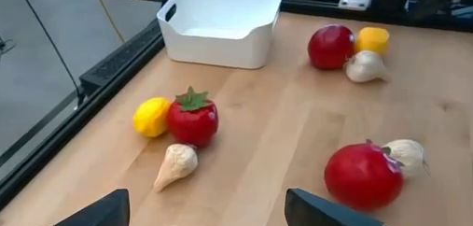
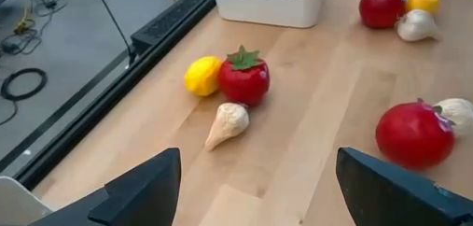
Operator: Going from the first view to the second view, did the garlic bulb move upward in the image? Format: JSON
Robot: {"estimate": "yes"}
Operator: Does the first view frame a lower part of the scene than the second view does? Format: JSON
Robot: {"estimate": "no"}
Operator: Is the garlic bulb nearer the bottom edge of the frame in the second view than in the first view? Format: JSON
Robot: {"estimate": "no"}
